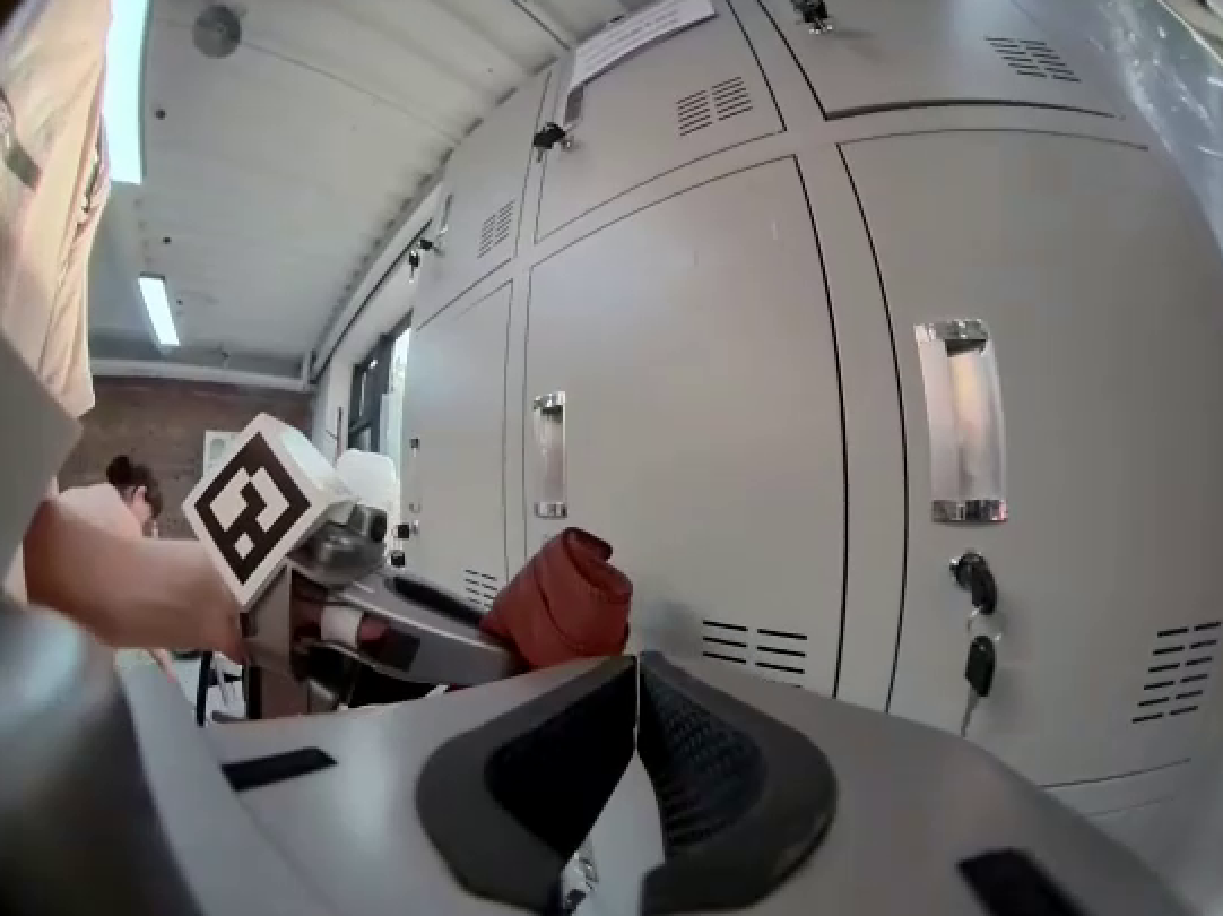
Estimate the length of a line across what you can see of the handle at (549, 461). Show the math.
Actual size ≈ 10.6 cm
Edges: (549, 394), (549, 516)
Apparent size = 516 - 394 = 122 px
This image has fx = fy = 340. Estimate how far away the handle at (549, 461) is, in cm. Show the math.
Distance from the camera = focal length · actual size / apparent size = 340 · 10.6 / 122 = 29.5 cm
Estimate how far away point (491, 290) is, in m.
0.341
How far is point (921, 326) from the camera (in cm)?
14.3
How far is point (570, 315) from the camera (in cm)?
27.3
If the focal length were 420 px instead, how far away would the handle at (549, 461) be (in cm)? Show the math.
Distance from the camera = focal length · actual size / apparent size = 420 · 10.6 / 122 = 36.5 cm
